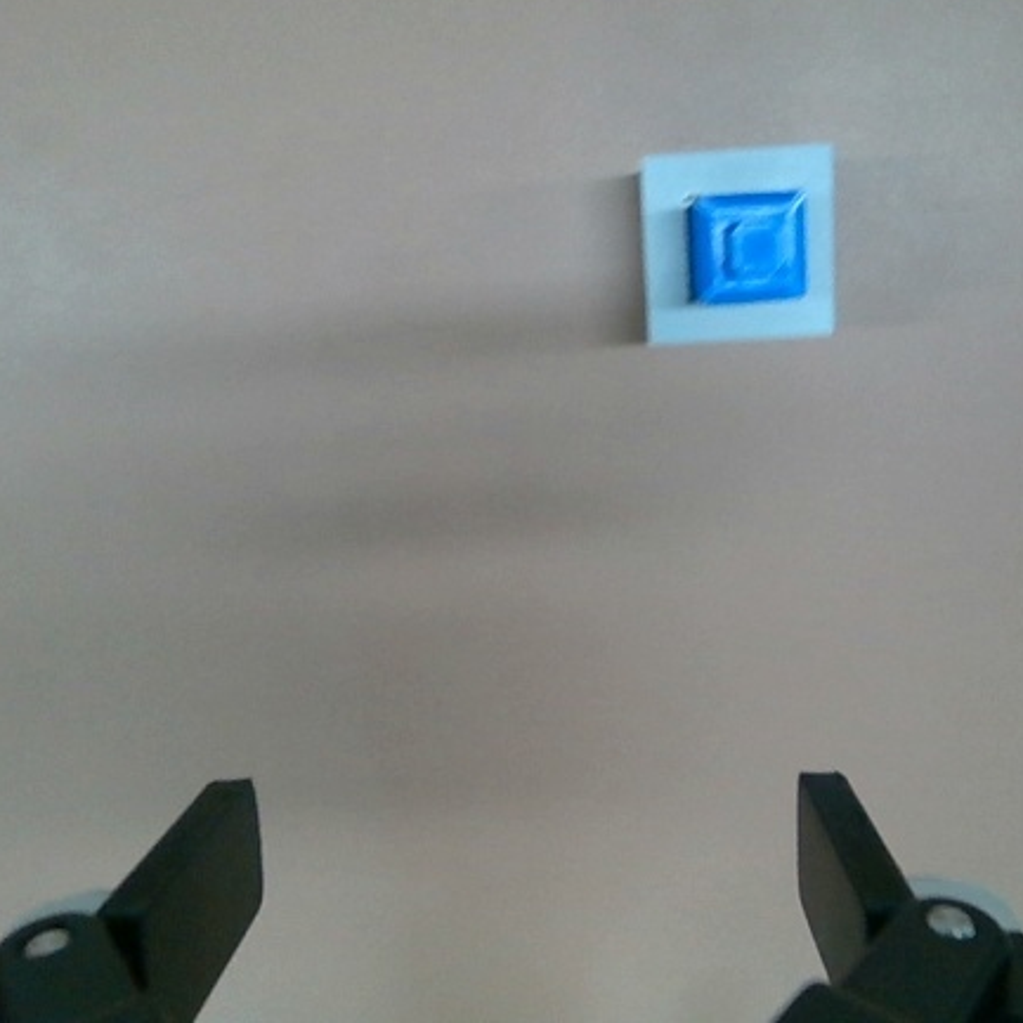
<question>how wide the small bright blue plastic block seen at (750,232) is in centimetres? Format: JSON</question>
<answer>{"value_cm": 5}</answer>
